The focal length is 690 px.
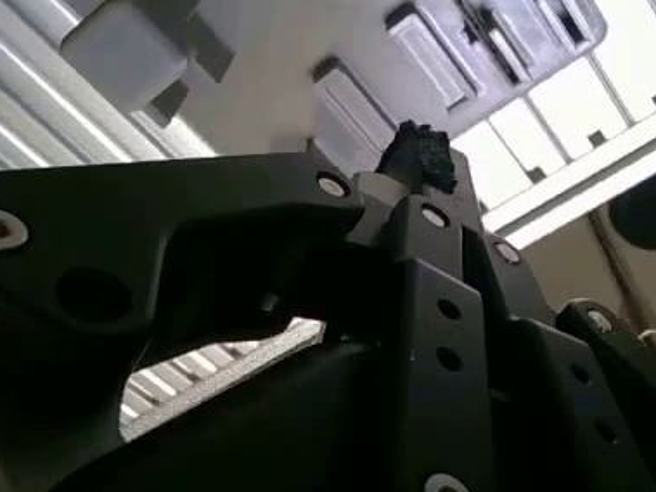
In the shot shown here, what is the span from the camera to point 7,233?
0.245 ft

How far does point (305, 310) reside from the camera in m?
0.11

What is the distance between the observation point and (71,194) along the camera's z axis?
0.08 meters

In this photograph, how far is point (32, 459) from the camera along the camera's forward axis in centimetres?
6.7

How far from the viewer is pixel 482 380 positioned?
0.267 feet

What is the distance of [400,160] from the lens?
0.494 ft

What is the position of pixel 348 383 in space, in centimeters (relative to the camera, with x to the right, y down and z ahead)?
(0.3, 1.6, 8.2)

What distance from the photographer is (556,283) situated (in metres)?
1.45

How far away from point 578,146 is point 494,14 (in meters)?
0.10

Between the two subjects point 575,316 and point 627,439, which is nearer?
point 627,439

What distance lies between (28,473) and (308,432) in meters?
0.03

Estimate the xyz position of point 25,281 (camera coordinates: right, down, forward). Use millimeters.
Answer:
(-29, 3, 70)

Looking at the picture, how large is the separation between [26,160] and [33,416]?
36.3cm

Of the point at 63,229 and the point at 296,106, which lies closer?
the point at 63,229

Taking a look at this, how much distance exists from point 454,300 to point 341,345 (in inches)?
0.66

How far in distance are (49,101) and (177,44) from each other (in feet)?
0.65

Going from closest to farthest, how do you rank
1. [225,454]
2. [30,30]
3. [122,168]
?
[225,454]
[122,168]
[30,30]

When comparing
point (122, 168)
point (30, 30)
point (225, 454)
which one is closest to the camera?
point (225, 454)

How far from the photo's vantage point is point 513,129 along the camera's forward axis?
367 millimetres

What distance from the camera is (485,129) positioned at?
36.8cm

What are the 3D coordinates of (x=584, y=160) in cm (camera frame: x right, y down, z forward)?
(14.7, -4.9, 37.5)

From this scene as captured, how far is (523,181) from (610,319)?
11.33 inches

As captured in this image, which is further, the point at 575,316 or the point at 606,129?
the point at 606,129
